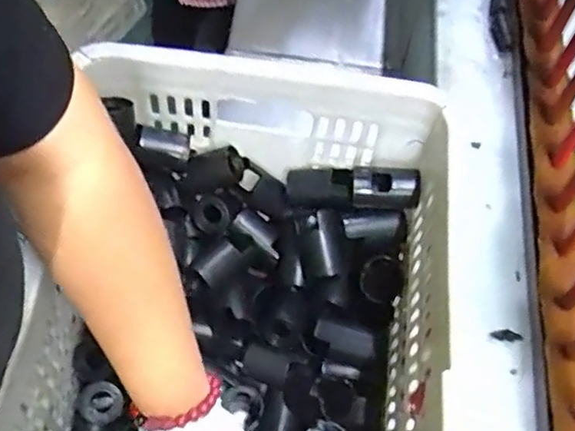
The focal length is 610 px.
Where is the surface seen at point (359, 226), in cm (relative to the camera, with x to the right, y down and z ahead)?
(7.1, 1.2, 60.1)

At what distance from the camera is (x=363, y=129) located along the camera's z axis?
59.2 cm

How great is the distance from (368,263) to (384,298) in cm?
4.0

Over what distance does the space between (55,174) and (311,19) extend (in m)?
0.777

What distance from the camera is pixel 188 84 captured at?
1.880 feet

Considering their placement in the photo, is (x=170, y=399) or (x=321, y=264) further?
(x=321, y=264)

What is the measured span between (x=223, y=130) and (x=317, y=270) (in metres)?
0.169

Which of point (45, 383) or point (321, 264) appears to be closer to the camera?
point (45, 383)

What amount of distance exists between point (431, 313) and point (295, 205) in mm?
197

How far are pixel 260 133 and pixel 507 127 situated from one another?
27.3 centimetres

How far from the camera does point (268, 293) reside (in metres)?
0.630

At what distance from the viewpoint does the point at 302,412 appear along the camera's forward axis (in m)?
0.634

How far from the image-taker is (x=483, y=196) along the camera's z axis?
2.047 feet

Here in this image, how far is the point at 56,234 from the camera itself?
36.9 cm

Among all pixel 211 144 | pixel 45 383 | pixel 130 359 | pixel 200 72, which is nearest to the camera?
pixel 130 359

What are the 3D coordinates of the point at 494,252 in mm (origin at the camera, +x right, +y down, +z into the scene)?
(206, 37, 601)

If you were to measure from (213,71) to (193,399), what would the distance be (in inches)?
11.40

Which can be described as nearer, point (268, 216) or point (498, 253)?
point (498, 253)

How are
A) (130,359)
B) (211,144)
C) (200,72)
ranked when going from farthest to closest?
(211,144) > (200,72) > (130,359)

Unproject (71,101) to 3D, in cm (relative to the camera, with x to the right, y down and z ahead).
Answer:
(-11.4, -6.0, 32.8)

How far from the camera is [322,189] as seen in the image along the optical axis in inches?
24.27

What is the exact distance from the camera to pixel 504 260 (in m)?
0.591

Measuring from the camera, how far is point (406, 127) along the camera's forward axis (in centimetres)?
57.8
